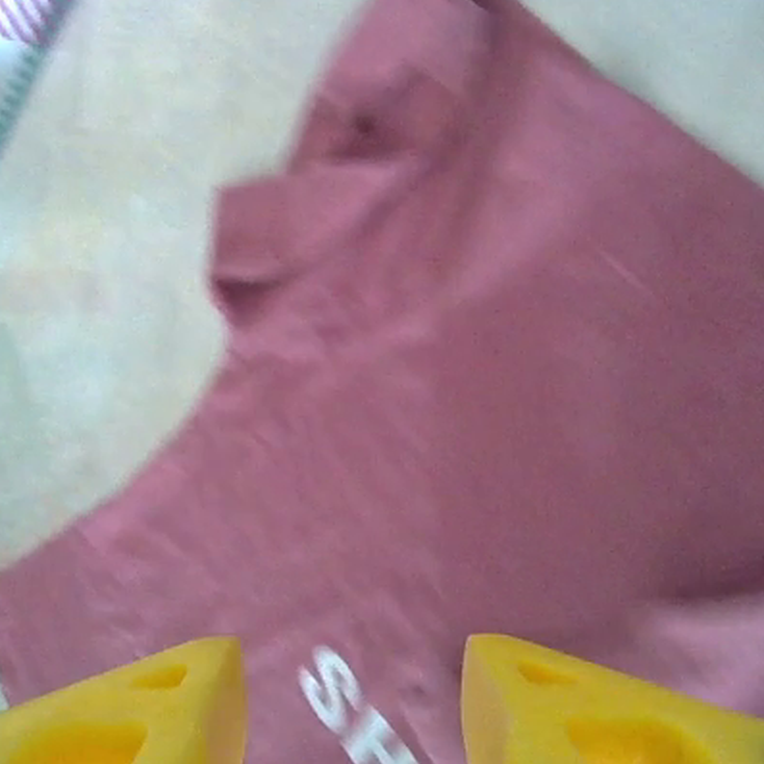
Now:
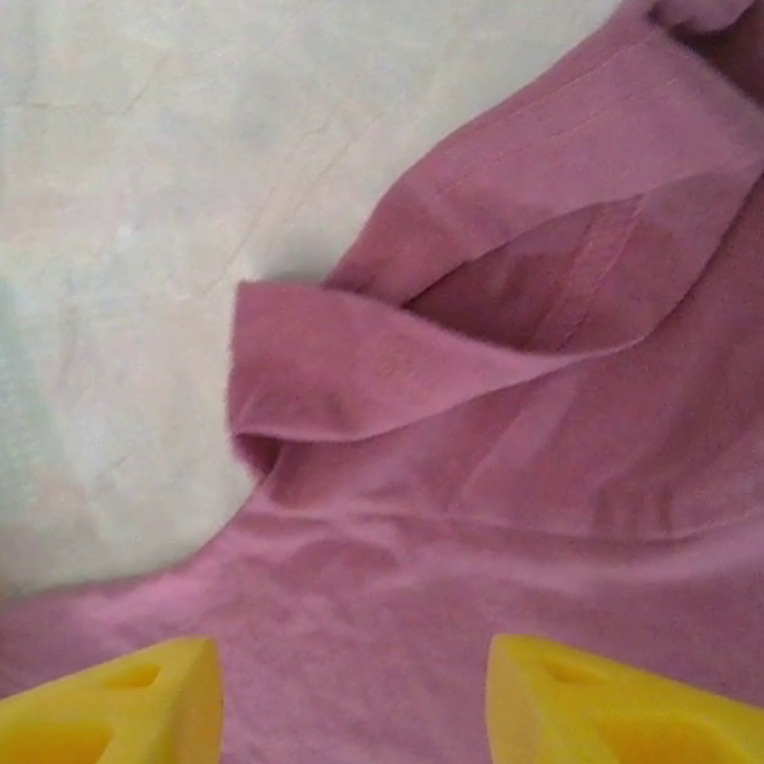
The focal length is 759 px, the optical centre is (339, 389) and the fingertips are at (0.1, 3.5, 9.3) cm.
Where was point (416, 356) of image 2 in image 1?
[323, 186]
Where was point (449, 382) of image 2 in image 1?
[345, 200]
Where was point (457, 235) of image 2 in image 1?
[341, 109]
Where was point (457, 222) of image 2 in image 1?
[340, 100]
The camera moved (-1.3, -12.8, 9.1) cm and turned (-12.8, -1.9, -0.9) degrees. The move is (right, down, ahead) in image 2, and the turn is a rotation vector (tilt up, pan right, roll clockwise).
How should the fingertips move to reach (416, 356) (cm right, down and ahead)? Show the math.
In image 1: (323, 186)
Lens distortion: small
With the camera's turn undone = (323, 186) rotated by (12.8, 1.9, 0.9) degrees = (353, -11)
Disparity in y = -11 - 356 = -367 px
Pixels from centre = -11 - 389 = -400 px
Depth = (focal length * move down - pixels from centre * move ahead) / disparity = (759 * (-12.8) - (-400) * 9.1) / (-367) = (-9715.2 - (-3640)) / (-367) = -6075.2 / (-367) = 16.6 cm
Right of the camera = (x - centre x) * depth / focal length = (416 - 339) * 16.6 / 759 = 1.7 cm
Down from the camera = (y - centre y) * depth / focal length = (356 - 389) * 16.6 / 759 = -0.7 cm
Offset = (right, down, depth) - fingertips = (1.7, -0.7, 16.6) - (0.1, 3.5, 9.3) = (1.6, -4.2, 7.3) cm
Between the fingers? no
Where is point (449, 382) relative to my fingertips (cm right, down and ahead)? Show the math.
In image 1: (345, 200)
Lens distortion: small
With the camera's turn undone = (345, 200) rotated by (12.8, 1.9, 0.9) degrees = (377, 6)
Disparity in y = 6 - 382 = -376 px
Pixels from centre = 6 - 389 = -383 px
Depth = (focal length * move down - pixels from centre * move ahead) / disparity = (759 * (-12.8) - (-383) * 9.1) / (-376) = (-9715.2 - (-3485.3)) / (-376) = -6229.9 / (-376) = 16.6 cm
Right of the camera = (x - centre x) * depth / focal length = (449 - 339) * 16.6 / 759 = 2.4 cm
Down from the camera = (y - centre y) * depth / focal length = (382 - 389) * 16.6 / 759 = -0.2 cm
Offset = (right, down, depth) - fingertips = (2.4, -0.2, 16.6) - (0.1, 3.5, 9.3) = (2.3, -3.7, 7.3) cm
Between the fingers? no
